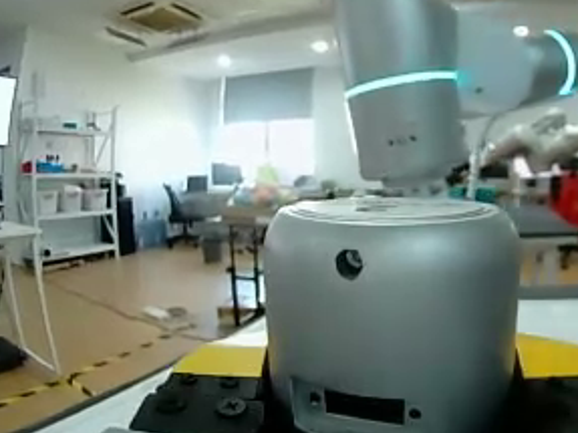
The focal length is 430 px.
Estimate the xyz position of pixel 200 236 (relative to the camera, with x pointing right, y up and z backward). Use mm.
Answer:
(-1198, -288, -5670)

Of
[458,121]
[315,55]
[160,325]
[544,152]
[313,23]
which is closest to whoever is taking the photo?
[458,121]

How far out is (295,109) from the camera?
5.277 metres

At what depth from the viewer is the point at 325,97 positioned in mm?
5110

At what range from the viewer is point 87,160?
482.5cm

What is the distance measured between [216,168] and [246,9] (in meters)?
2.342

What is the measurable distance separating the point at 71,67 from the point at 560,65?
17.250ft

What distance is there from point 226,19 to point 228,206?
8.857 ft

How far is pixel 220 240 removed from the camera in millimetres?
5038

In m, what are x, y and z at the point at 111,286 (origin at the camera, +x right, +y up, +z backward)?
(-1.642, -0.671, -3.647)

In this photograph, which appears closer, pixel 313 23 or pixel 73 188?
pixel 313 23

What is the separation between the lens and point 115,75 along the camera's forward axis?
500.6 centimetres

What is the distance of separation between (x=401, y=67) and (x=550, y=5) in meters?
3.963

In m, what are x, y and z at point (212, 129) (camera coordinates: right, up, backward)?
(-1.138, 1.207, -6.054)

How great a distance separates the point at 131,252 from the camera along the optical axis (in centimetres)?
516.8

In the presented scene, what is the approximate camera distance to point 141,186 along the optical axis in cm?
546.6

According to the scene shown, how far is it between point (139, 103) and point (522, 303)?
18.116 feet

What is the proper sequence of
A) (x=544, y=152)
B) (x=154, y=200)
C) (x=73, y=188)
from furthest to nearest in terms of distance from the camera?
(x=154, y=200), (x=73, y=188), (x=544, y=152)

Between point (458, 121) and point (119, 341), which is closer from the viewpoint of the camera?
point (458, 121)

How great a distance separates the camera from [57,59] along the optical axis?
14.121 ft

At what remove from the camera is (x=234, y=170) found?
5663 mm

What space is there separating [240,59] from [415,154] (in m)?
5.339

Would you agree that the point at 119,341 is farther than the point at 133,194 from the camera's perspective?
No
